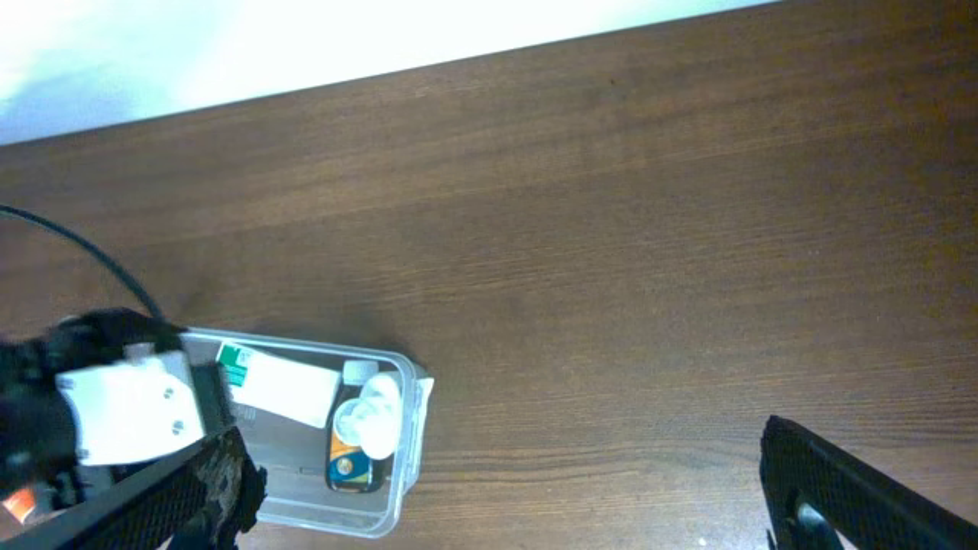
[INFO] the container seen at (286, 443) horizontal side vs hand: left
[INFO] axial distance tip to the container seen at (286, 443) (centimetres): 28.8
